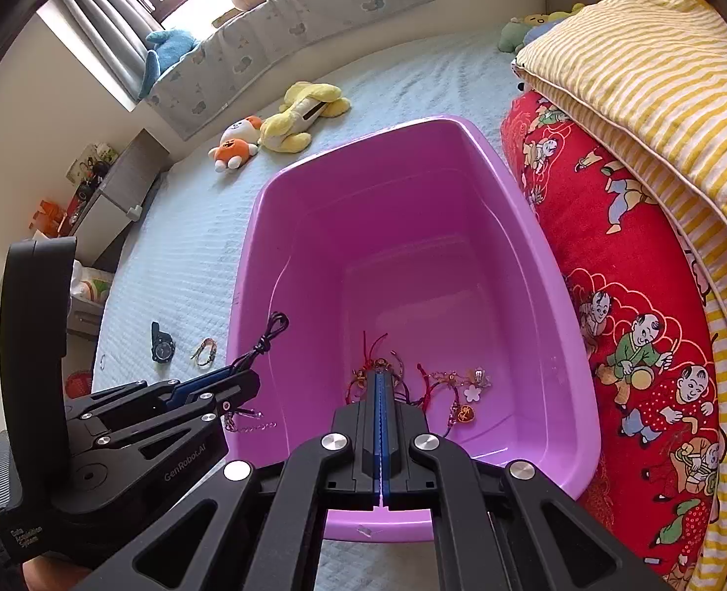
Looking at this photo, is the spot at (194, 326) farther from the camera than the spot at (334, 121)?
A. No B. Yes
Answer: A.
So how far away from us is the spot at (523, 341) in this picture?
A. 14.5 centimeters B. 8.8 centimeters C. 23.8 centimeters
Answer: C.
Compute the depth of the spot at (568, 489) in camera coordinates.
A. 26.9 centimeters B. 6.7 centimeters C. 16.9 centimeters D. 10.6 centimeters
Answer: D.
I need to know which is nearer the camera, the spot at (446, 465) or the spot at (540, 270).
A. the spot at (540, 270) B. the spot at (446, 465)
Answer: B.
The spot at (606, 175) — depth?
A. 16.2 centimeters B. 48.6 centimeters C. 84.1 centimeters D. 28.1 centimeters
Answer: A.
